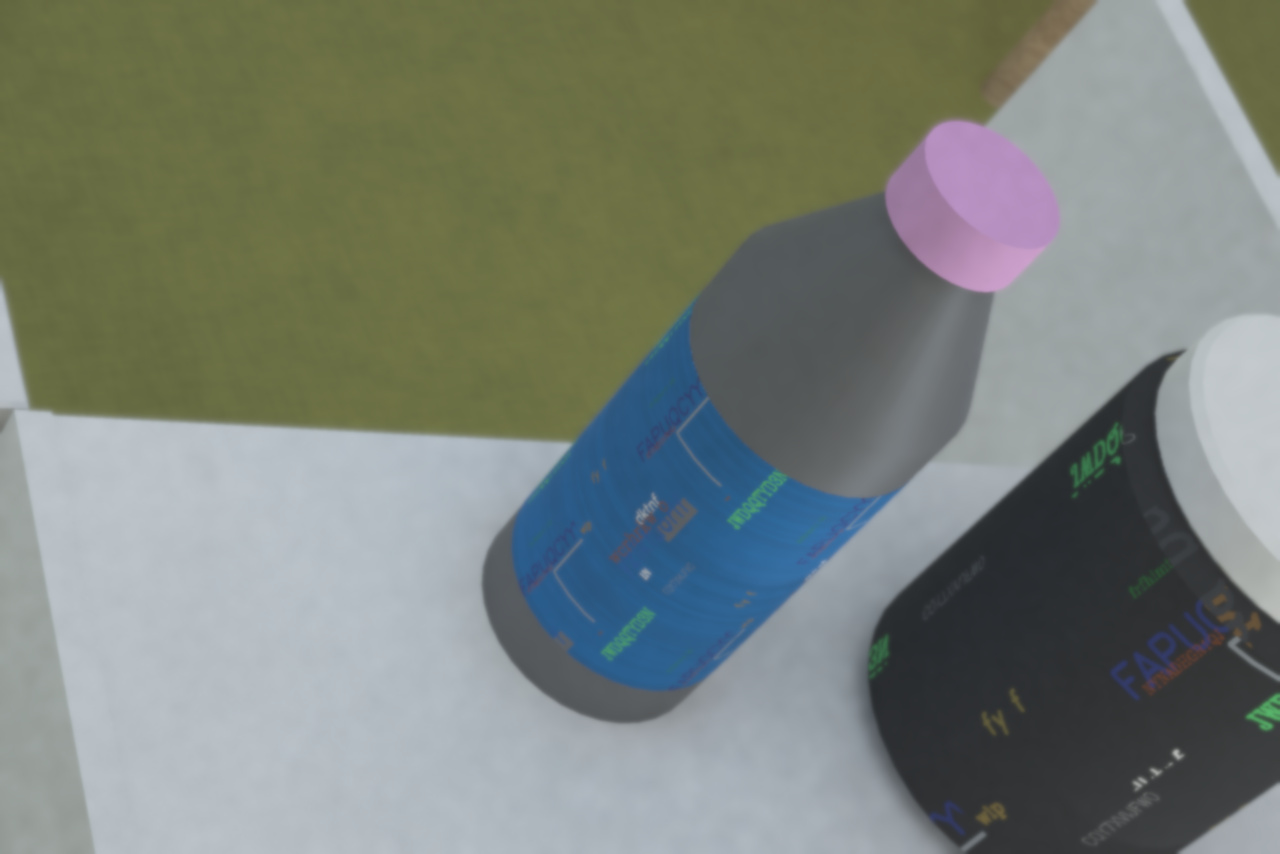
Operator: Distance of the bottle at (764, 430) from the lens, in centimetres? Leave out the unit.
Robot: 46.3
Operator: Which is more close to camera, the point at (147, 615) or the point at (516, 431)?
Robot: point at (147, 615)
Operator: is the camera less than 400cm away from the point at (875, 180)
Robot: Yes.
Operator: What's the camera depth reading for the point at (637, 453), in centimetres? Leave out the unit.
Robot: 48.8
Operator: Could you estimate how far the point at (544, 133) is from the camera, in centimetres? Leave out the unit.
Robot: 166.6
